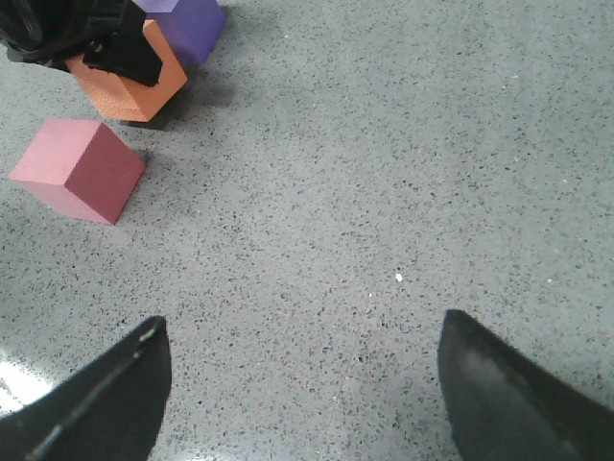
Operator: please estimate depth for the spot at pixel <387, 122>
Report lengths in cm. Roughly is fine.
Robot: 36 cm
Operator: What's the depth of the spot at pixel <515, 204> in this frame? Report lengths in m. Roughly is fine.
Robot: 0.30 m
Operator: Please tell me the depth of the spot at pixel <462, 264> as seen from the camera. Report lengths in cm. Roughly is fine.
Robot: 29 cm
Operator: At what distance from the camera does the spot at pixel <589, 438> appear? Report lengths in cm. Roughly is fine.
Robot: 7 cm
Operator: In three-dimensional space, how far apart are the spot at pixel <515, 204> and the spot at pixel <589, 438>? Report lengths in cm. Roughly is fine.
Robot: 25 cm
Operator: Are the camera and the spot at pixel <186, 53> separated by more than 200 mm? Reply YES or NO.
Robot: YES
